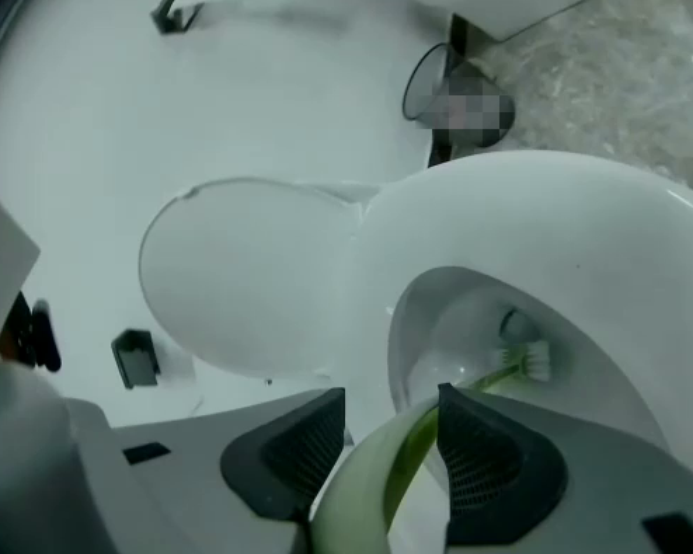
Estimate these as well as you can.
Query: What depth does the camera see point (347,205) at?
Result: 32.2 centimeters
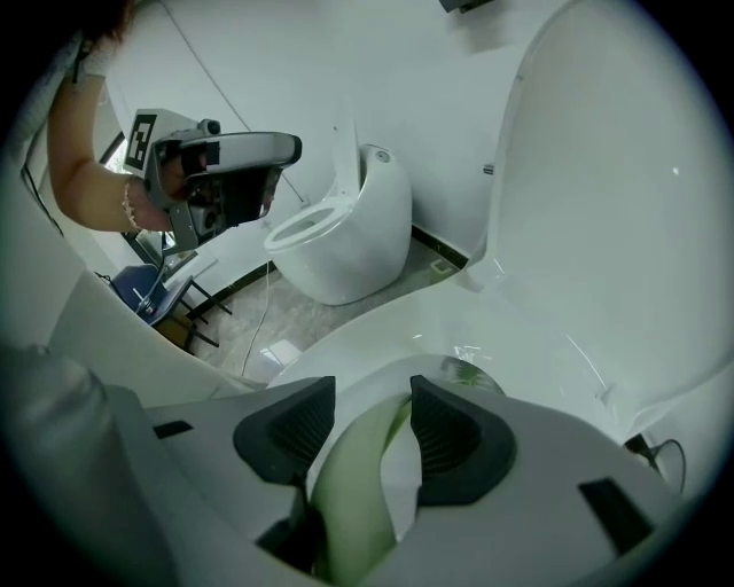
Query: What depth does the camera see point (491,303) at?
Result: 19.8 centimeters
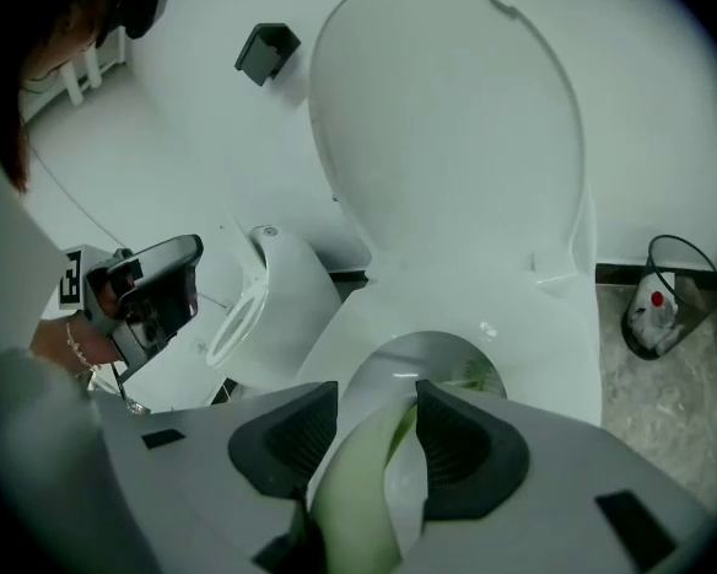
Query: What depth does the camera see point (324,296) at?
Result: 79.7 centimeters
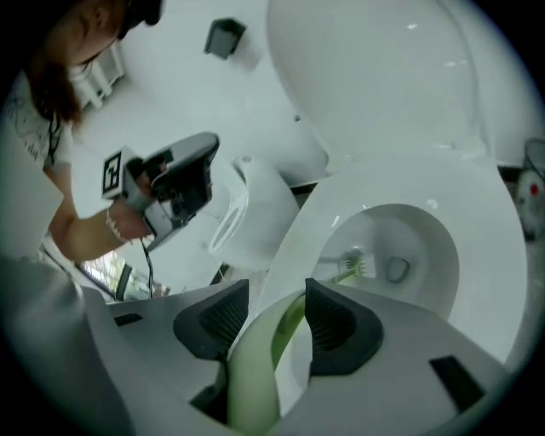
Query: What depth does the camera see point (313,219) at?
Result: 24.7 centimeters
